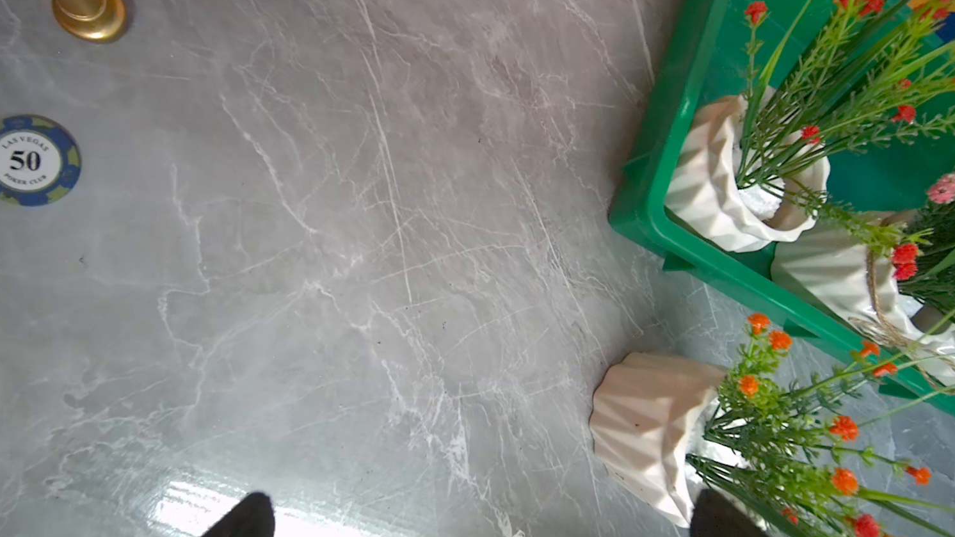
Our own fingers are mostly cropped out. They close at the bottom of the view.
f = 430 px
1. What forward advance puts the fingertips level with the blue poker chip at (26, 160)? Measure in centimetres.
That'd be 14.3 centimetres.
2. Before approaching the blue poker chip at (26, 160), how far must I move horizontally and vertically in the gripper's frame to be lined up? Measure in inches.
The gripper should go 8.6 inches to the left and 1.6 inches up.
